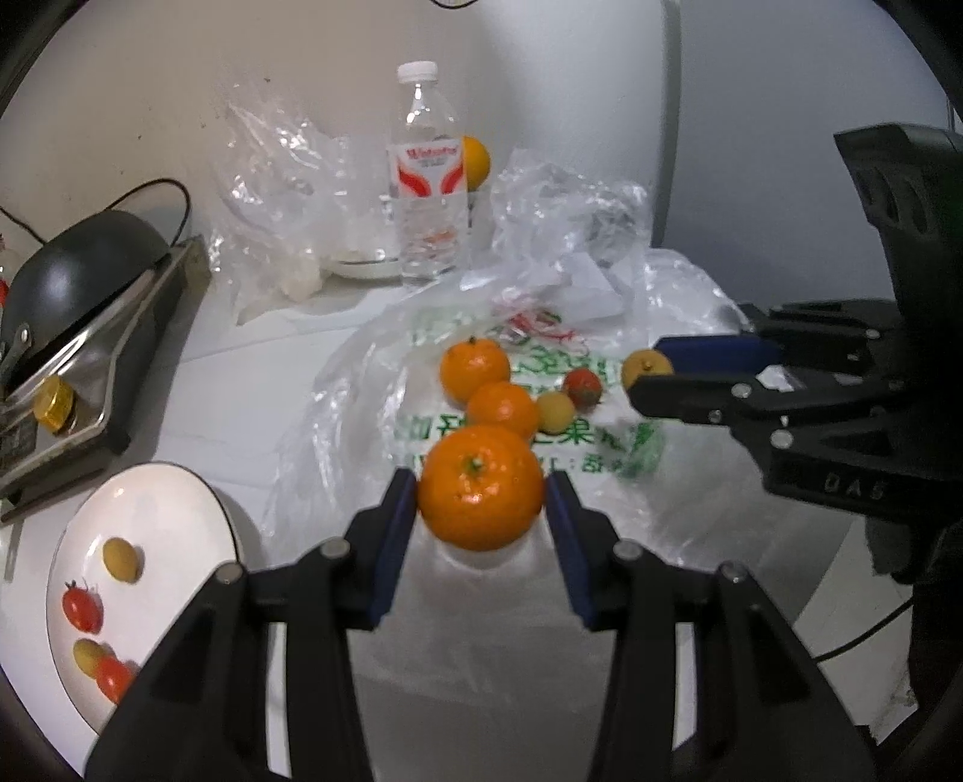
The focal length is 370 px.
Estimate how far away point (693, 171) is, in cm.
47.0
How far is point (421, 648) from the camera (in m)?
0.128
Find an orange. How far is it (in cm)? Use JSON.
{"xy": [479, 487], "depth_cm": 10.6}
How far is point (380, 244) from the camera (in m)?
0.341
